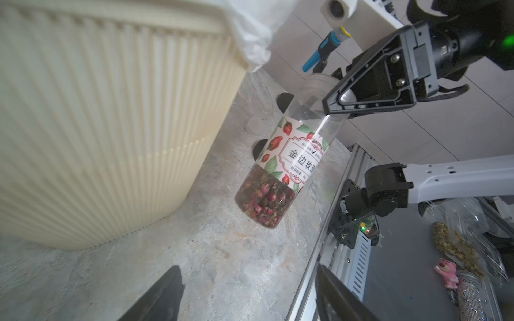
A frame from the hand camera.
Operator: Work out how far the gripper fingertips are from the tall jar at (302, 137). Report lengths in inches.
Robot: Around 5.7 inches.
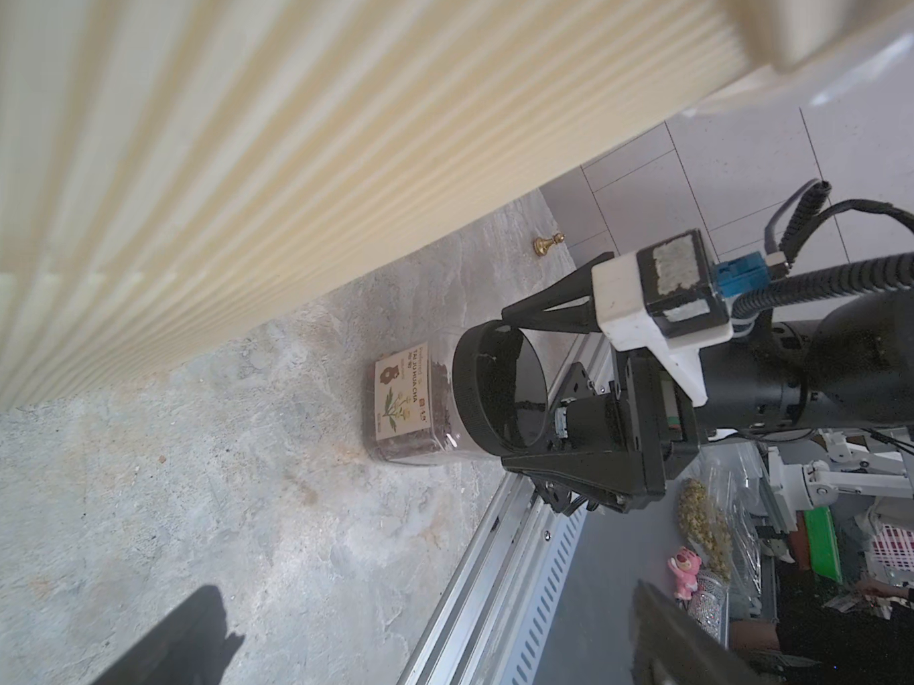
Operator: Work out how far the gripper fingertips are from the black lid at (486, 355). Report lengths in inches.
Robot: Around 8.5 inches.
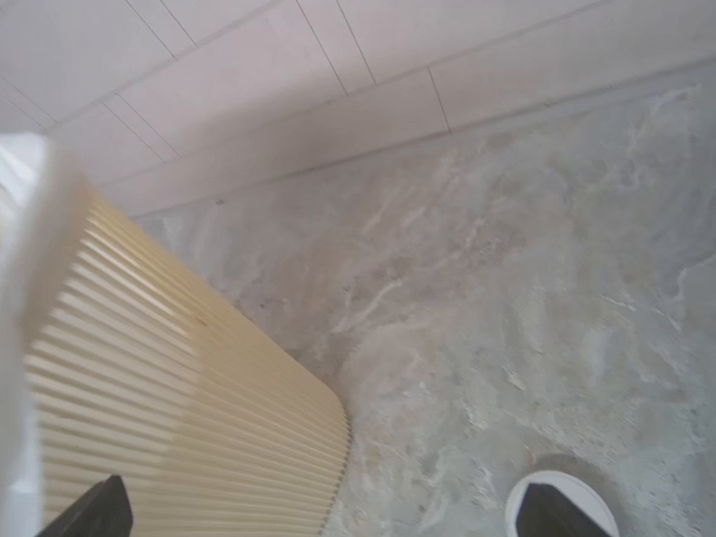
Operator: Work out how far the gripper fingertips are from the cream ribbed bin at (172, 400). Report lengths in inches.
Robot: Around 5.6 inches.
